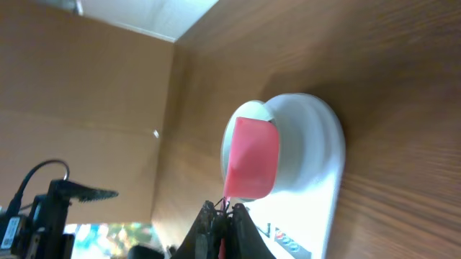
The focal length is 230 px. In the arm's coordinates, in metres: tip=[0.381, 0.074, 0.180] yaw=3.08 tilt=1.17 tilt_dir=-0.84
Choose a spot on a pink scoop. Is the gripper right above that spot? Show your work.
Pink scoop: pixel (253, 157)
Going straight down, the gripper lands at: (432, 206)
Offset right in the picture ≈ 0.003 m
Offset up in the picture ≈ 0.024 m
Picture right, in the arm's axes = (cos(yaw), sin(yaw)) = (cos(3.08), sin(3.08)) = (-0.998, 0.062)
Picture up, in the arm's axes = (-sin(yaw), cos(yaw)) = (-0.062, -0.998)
Move = offset right * picture right + offset up * picture up = 0.003 * (-0.998, 0.062) + 0.024 * (-0.062, -0.998) = (-0.004, -0.024) m
New position = tip + move = (0.381, 0.074) + (-0.004, -0.024) = (0.377, 0.050) m
Distance to move = sqrt((-0.004)^2 + (-0.024)^2) = 0.024 m
Lined up (within 0.02 m)? 0.024 >= 0.02, so no
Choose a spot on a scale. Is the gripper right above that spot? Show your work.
Scale: pixel (292, 214)
Going straight down, the gripper lands at: (432, 206)
Offset right in the picture ≈ -0.136 m
Offset up in the picture ≈ -0.015 m
Picture right, in the arm's axes = (cos(yaw), sin(yaw)) = (cos(3.08), sin(3.08)) = (-0.998, 0.062)
Picture up, in the arm's axes = (-sin(yaw), cos(yaw)) = (-0.062, -0.998)
Move = offset right * picture right + offset up * picture up = -0.136 * (-0.998, 0.062) + (-0.015) * (-0.062, -0.998) = (0.137, 0.007) m
New position = tip + move = (0.381, 0.074) + (0.137, 0.007) = (0.518, 0.081) m
Distance to move = sqrt(0.137^2 + 0.007^2) = 0.137 m
Lined up (within 0.02 m)? 0.137 >= 0.02, so no
